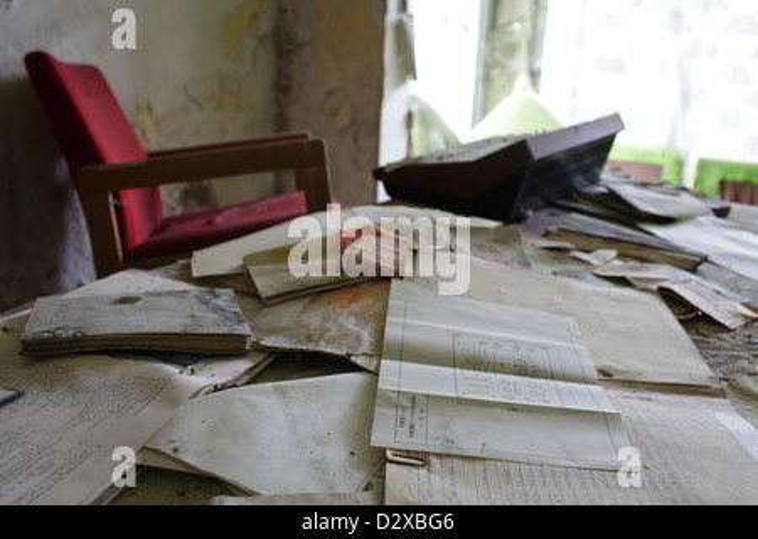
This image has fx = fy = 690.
Edge to edge, how wide is the chair armrest at (214, 167)? -> 0.06 m.
The chair armrest at (214, 167), length end to end? -> 0.50 m.
Estimate, in the real 3D scene, the distance from the chair backrest at (95, 135) to the chair armrest at (214, 167). -> 0.25 m.
